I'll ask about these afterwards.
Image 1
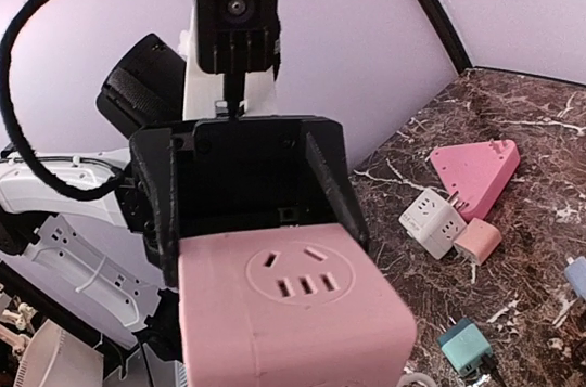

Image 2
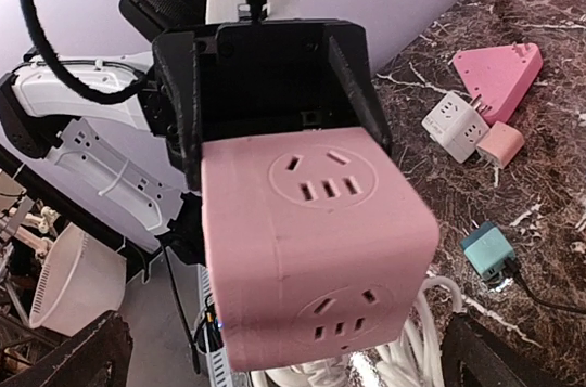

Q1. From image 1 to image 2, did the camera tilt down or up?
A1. down

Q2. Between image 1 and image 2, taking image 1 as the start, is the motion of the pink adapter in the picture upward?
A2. yes

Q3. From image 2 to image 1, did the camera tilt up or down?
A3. up

